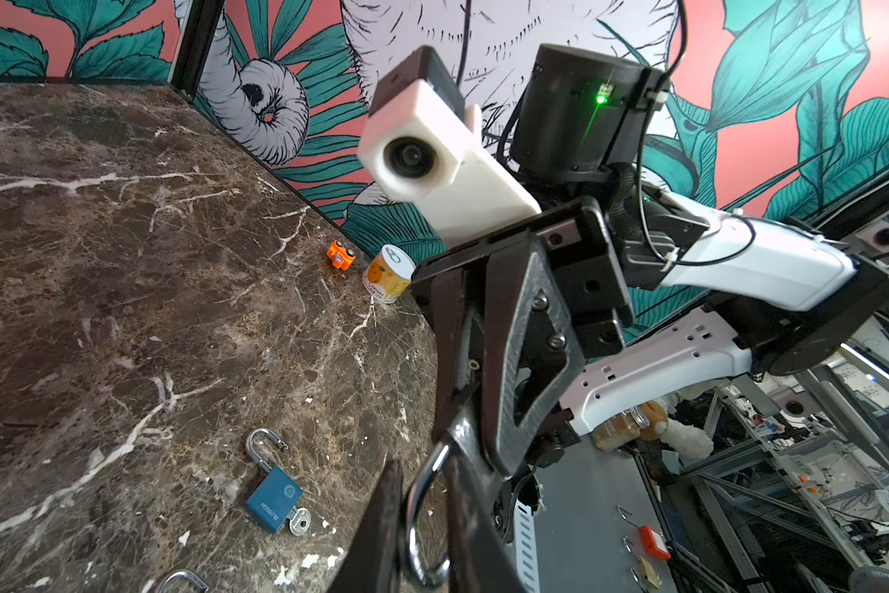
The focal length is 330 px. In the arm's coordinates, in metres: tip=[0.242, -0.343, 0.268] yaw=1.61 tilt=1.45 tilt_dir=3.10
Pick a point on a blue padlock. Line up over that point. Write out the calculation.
Blue padlock: pixel (271, 503)
Going straight down, the gripper lands at: (419, 478)
Offset right in the image ≈ 0.018 m (measured parallel to the ground, though from here the point appears left of the landing spot)
Offset up in the image ≈ 0.086 m (measured parallel to the ground, though from here the point appears below the landing spot)
Image right, in the arm's axes = (cos(yaw), sin(yaw)) = (cos(1.61), sin(1.61)) = (-0.039, 0.999)
Image up, in the arm's axes = (-sin(yaw), cos(yaw)) = (-0.999, -0.039)
Move = offset right × image right + offset up × image up = 0.018 × (-0.039, 0.999) + 0.086 × (-0.999, -0.039) = (-0.087, 0.015) m
Target = tip + move = (0.242, -0.343) + (-0.087, 0.015) = (0.155, -0.328) m
Distance to move = √((-0.087)² + 0.015²) = 0.088 m
Already lined up (within 0.02 m)? 0.088 ≥ 0.02, so no
